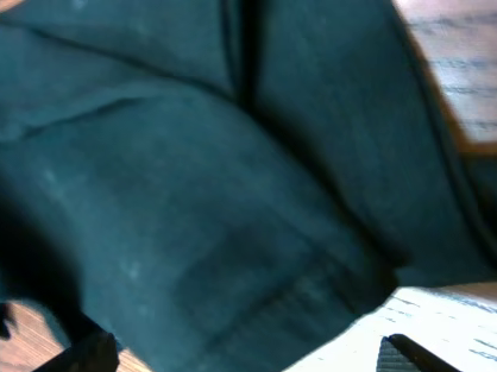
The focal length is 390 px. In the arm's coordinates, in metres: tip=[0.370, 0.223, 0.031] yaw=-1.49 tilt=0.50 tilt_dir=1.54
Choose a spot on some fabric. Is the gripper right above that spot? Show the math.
Fabric: pixel (169, 166)
Where the gripper would land: (295, 290)
Error right in the image ~ -0.047 m
Error up in the image ~ 0.034 m
Image right, in the arm's axes = (cos(yaw), sin(yaw)) = (cos(-1.49), sin(-1.49)) = (0.081, -0.997)
Image up, in the arm's axes = (-sin(yaw), cos(yaw)) = (0.997, 0.081)
Move = error right * image right + error up * image up = -0.047 * (0.081, -0.997) + 0.034 * (0.997, 0.081) = (0.030, 0.050) m
Goal = tip + move = (0.370, 0.223) + (0.030, 0.050) = (0.400, 0.273) m
Distance to move = sqrt(0.030**2 + 0.050**2) = 0.058 m
Lined up (within 0.02 m)? 0.058 >= 0.02, so no
